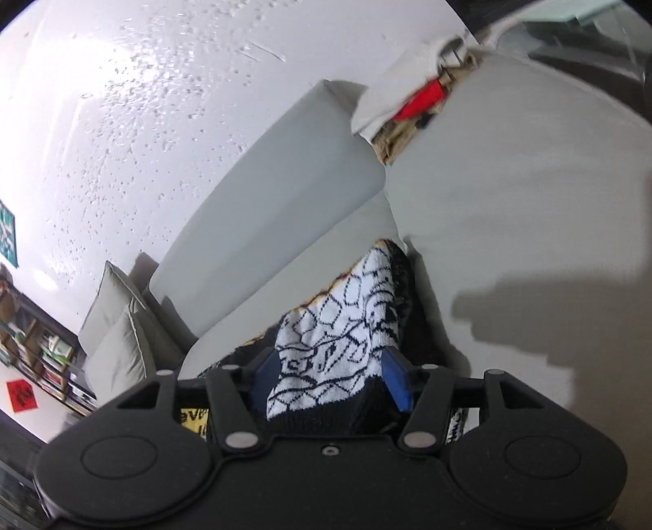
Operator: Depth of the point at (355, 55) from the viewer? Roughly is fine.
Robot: 543 millimeters
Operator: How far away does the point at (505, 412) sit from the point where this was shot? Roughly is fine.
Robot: 62 millimeters
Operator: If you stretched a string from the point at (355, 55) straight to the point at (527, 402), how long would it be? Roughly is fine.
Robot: 722 millimeters
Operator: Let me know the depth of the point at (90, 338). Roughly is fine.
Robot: 1109 millimeters
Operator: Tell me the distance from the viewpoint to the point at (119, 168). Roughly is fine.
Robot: 727 millimeters
